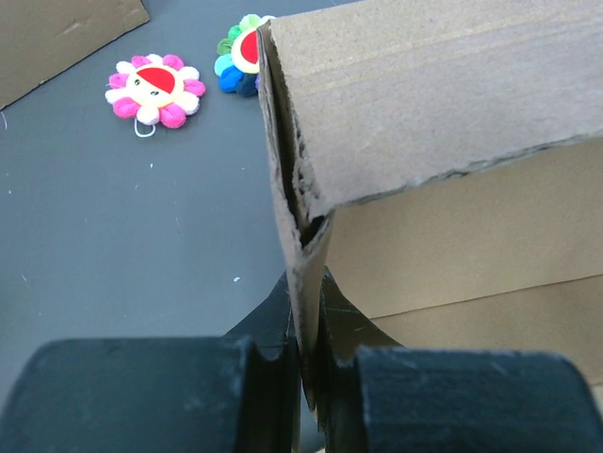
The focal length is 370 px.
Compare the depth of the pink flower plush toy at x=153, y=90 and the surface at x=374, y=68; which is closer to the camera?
The surface at x=374, y=68
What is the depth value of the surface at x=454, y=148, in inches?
2.5 inches
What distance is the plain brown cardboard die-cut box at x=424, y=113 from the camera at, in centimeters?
6.9 centimeters
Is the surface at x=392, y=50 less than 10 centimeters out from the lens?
Yes
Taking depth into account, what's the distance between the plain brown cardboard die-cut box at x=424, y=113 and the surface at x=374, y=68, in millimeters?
16 millimeters
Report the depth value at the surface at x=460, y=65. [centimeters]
7.4 centimeters
